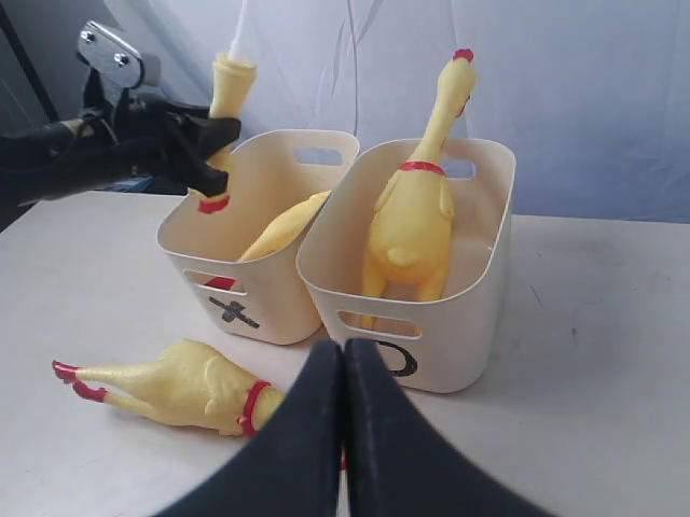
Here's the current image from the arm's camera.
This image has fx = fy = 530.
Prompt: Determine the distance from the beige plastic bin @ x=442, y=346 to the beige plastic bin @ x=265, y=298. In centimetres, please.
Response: 18.9

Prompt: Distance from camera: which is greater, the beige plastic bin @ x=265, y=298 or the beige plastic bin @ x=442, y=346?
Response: beige plastic bin @ x=265, y=298

